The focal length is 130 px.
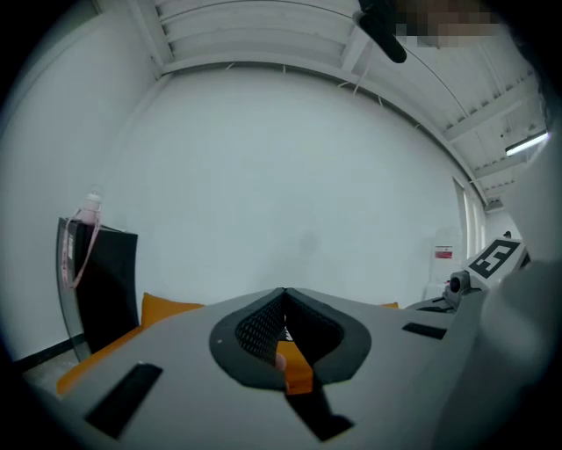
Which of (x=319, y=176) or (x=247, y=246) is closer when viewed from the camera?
(x=247, y=246)

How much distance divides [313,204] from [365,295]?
2.140ft

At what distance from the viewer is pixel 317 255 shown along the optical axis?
2.238 feet

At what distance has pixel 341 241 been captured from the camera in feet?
2.332

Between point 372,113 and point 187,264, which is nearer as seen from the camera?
point 187,264

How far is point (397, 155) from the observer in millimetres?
894

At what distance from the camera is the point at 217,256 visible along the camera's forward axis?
615mm

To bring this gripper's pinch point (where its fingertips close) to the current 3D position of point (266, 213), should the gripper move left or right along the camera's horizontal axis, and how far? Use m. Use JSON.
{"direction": "left", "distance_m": 0.088}

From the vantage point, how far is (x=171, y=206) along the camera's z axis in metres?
0.612

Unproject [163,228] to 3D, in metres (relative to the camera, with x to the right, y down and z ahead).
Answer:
(-0.650, 0.025, 0.589)

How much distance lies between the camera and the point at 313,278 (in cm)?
66.2

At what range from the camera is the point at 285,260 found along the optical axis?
65.7cm

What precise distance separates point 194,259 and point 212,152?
623mm

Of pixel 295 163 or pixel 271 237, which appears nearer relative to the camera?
pixel 271 237

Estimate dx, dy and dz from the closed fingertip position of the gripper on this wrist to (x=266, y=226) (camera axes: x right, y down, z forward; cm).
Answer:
(-8.7, -4.4, 56.0)

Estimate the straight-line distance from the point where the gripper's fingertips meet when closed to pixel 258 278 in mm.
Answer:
573

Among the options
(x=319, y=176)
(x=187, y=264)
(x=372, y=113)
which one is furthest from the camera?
(x=372, y=113)

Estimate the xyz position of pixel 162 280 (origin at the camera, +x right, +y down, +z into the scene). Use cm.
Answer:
(-64.9, 30.8, 54.7)

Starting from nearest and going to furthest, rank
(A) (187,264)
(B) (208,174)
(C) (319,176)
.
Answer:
(A) (187,264)
(B) (208,174)
(C) (319,176)

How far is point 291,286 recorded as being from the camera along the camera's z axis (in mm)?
641

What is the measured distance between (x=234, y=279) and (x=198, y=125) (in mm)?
1033

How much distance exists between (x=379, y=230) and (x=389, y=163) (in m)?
0.605

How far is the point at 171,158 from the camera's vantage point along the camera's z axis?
64.7 centimetres

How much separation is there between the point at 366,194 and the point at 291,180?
0.507 metres

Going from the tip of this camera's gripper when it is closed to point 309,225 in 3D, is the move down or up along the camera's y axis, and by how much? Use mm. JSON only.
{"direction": "up", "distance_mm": 48}

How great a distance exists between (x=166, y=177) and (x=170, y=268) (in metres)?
0.530

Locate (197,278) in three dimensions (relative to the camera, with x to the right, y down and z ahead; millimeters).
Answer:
(-433, 274, 583)
